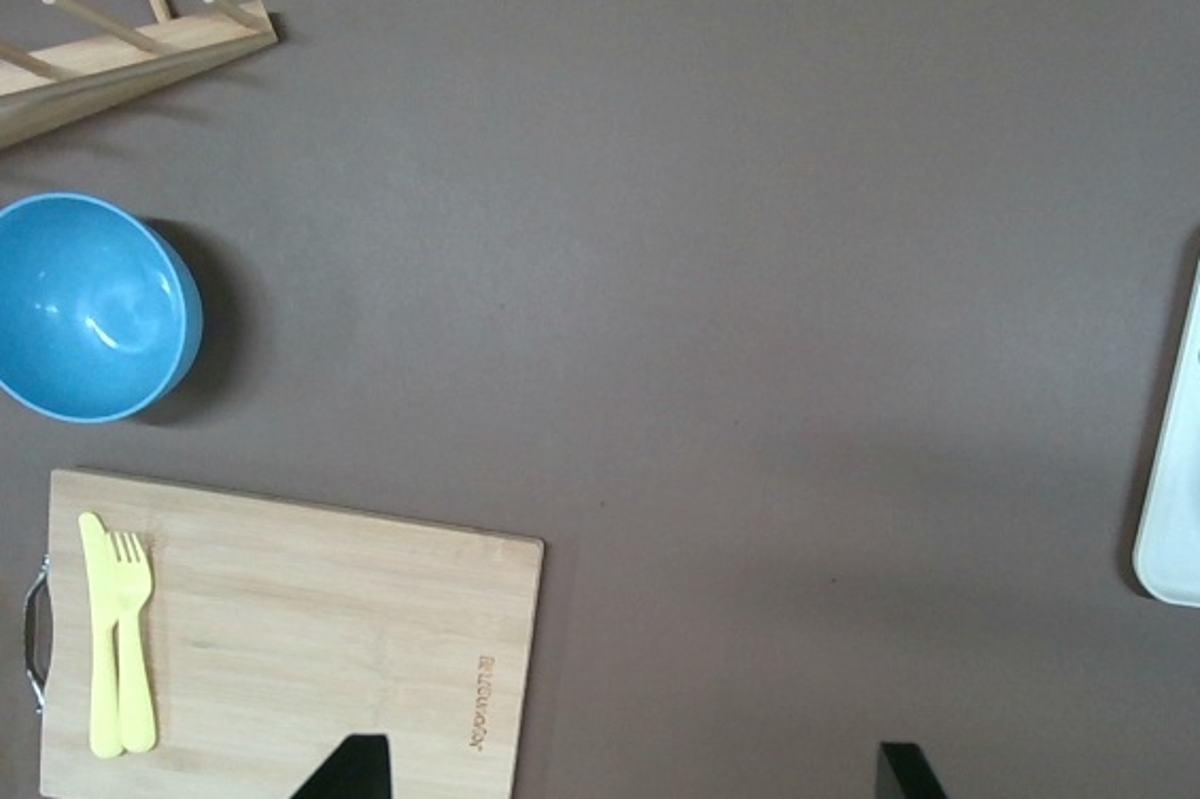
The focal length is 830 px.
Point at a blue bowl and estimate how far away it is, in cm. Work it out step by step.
Location: (100, 309)
Opposite edges: (100, 200), (100, 421)
Apparent size = 421 − 200 = 221 px
Physical size ≈ 13.3 cm
Depth = focal length × physical size ÷ apparent size = 830 × 13.3 ÷ 221 = 50.0 cm
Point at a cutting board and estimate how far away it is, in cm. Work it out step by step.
Location: (304, 625)
Opposite edges: (54, 631), (520, 701)
Apparent size = √((520 − 54)² + (701 − 631)²) = 471 px
Physical size ≈ 32.4 cm
Depth = focal length × physical size ÷ apparent size = 830 × 32.4 ÷ 471 = 57.1 cm
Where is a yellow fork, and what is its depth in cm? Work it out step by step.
Location: (130, 557)
Opposite edges: (130, 533), (140, 752)
Apparent size = √((140 − 130)² + (752 − 533)²) = 219 px
Physical size ≈ 15.5 cm
Depth = focal length × physical size ÷ apparent size = 830 × 15.5 ÷ 219 = 58.7 cm
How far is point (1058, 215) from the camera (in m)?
0.535
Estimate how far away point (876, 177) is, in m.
0.531
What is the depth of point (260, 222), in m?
0.533
